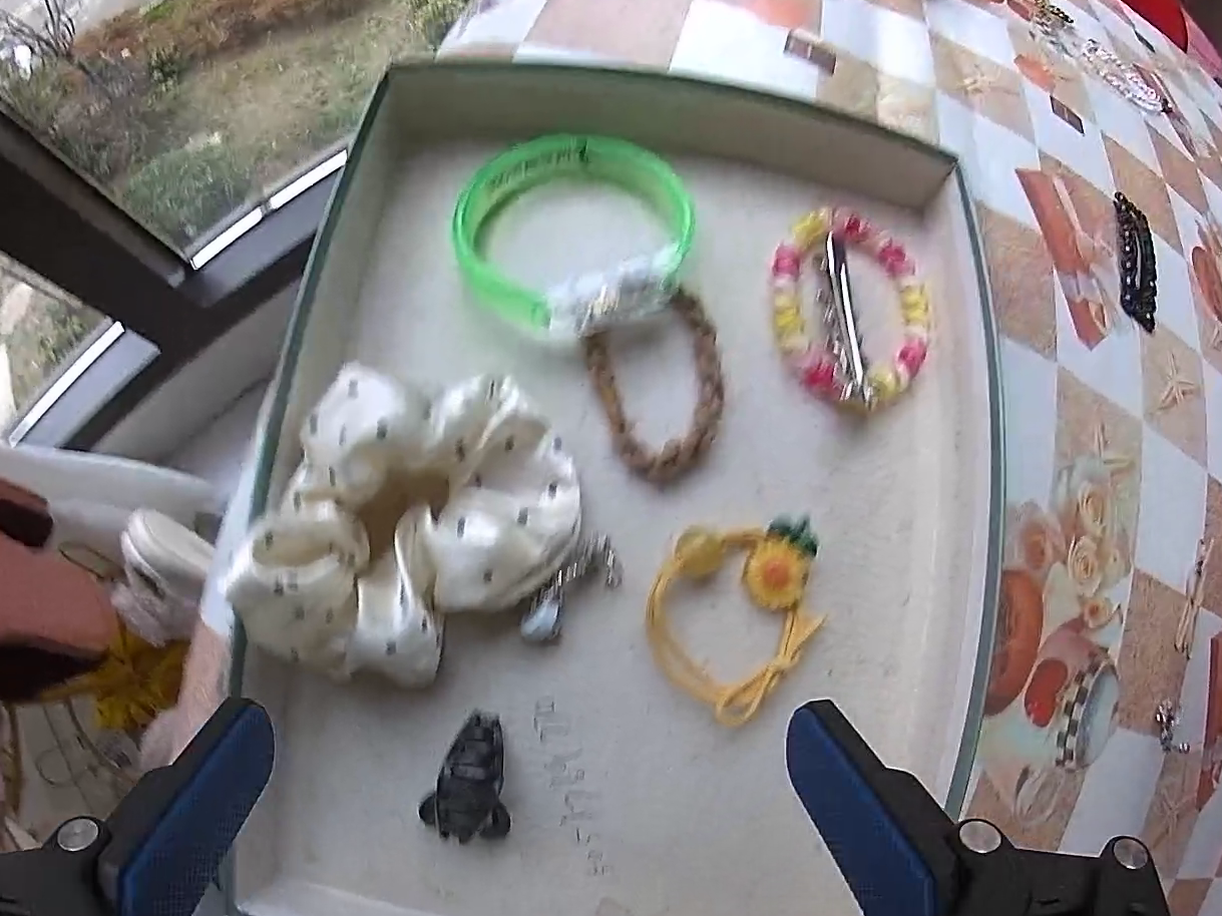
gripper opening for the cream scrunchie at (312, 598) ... 71 mm.
